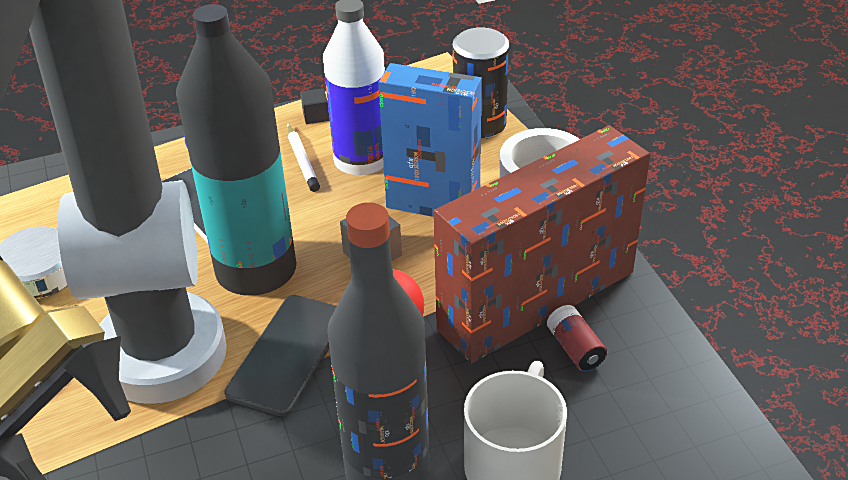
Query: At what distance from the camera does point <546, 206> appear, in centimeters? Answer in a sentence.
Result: In camera coordinates, point <546, 206> has a depth of 98 cm.
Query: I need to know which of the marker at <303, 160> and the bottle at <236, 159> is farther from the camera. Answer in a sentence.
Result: Comparing how far the marker at <303, 160> and the bottle at <236, 159> are from the camera, the farther is the marker.
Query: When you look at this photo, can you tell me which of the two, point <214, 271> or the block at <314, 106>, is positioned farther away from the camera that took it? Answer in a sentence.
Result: As for point <214, 271> and the block at <314, 106>, the farther away is the block at <314, 106>.
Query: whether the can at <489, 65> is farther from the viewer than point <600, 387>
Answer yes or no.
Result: Yes
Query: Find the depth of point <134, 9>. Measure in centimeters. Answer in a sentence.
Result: The photo places point <134, 9> at a depth of 313 cm.
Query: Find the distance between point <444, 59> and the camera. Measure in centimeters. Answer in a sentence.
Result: From the lens, point <444, 59> is about 146 cm away.
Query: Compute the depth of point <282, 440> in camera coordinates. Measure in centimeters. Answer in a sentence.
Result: In this image, the depth of point <282, 440> is roughly 100 cm.
